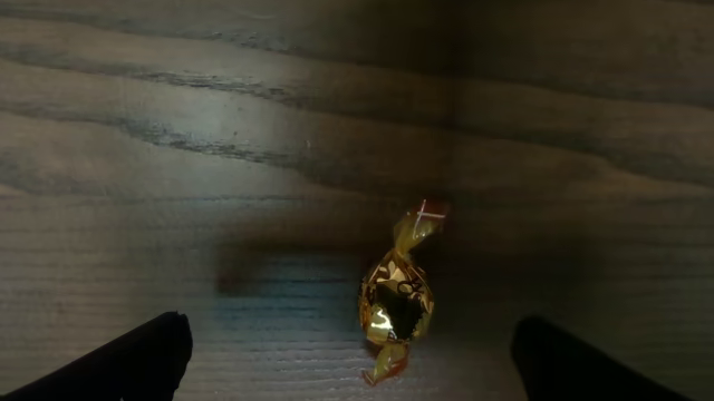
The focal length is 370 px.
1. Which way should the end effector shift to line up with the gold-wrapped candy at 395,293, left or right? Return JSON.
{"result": "right"}
